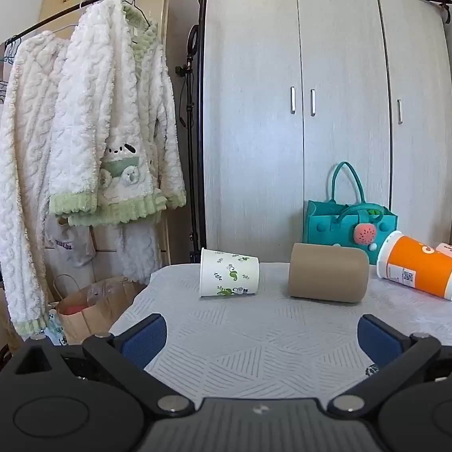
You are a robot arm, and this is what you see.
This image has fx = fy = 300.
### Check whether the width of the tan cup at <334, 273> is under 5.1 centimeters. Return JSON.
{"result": false}

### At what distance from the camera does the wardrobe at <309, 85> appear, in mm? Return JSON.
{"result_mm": 939}

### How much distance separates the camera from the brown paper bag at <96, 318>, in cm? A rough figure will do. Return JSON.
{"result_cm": 85}

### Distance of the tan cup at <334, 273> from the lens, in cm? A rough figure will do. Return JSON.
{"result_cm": 38}

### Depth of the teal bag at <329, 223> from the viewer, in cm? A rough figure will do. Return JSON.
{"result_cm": 86}

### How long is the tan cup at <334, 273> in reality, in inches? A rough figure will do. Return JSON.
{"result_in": 4}

